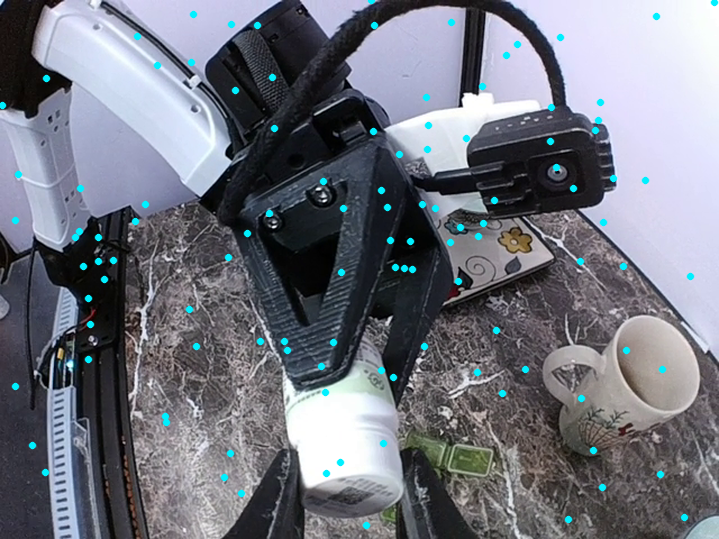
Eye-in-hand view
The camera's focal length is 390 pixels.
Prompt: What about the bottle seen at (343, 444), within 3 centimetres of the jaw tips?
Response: Yes

